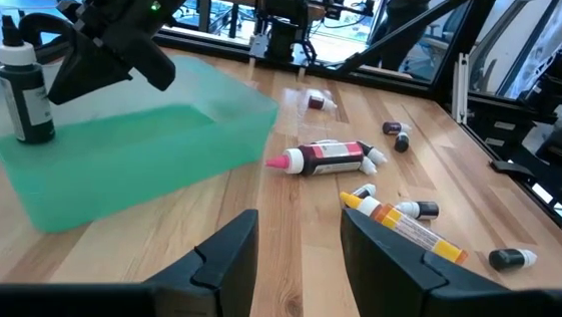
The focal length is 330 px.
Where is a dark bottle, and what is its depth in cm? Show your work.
Position in the image: (20, 71)
Opposite edges: (4, 16), (40, 143)
Apparent size = √((40 - 4)² + (143 - 16)²) = 132 px
True size ≈ 11.8 cm
Depth = focal length · true size / apparent size = 330 · 11.8 / 132 = 29.5 cm
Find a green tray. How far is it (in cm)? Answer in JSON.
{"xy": [82, 175], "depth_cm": 23.0}
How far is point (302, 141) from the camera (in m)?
0.45
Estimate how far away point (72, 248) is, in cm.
24.3
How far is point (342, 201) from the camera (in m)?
0.35
